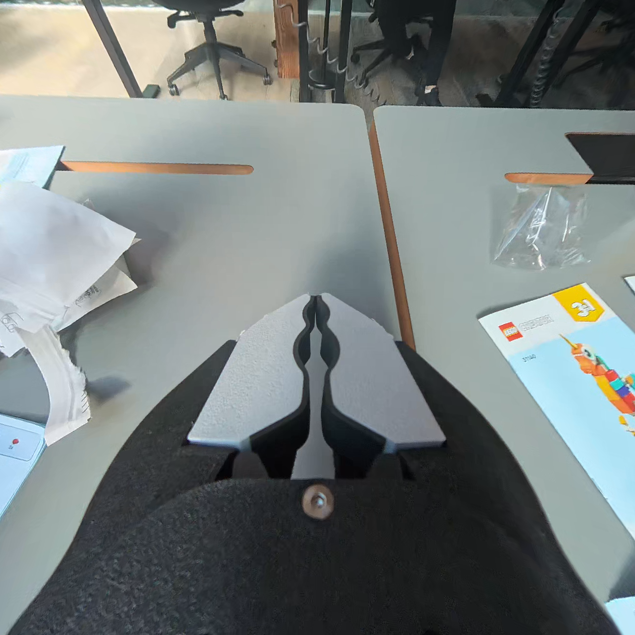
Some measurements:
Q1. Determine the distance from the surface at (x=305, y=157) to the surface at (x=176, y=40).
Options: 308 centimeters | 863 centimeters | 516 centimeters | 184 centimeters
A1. 308 centimeters

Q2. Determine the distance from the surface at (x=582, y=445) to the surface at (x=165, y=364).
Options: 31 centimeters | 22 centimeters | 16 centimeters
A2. 31 centimeters

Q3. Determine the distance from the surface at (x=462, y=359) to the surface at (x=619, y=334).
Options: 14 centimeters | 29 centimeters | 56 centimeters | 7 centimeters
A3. 14 centimeters

